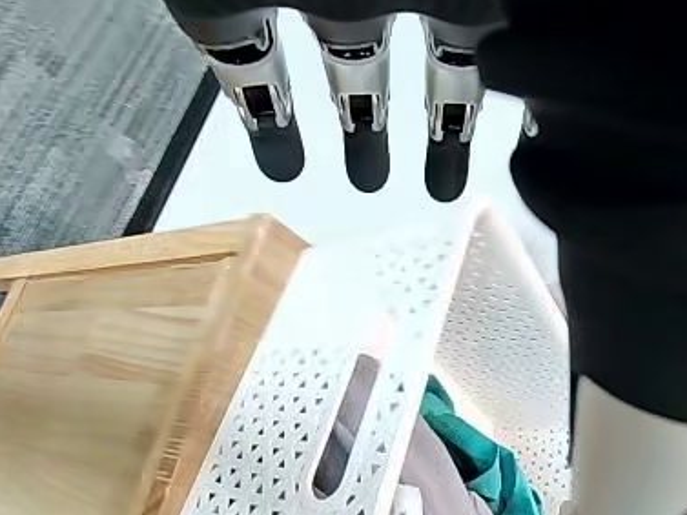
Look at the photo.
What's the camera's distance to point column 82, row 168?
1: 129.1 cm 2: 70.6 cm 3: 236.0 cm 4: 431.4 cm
2
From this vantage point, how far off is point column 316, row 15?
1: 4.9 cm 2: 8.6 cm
2
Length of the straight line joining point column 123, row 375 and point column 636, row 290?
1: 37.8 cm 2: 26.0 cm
1
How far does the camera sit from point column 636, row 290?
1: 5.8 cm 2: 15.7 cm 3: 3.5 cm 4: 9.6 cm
1
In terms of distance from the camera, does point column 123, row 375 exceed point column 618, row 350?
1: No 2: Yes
2
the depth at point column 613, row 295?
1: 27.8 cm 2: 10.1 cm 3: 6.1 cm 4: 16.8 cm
3
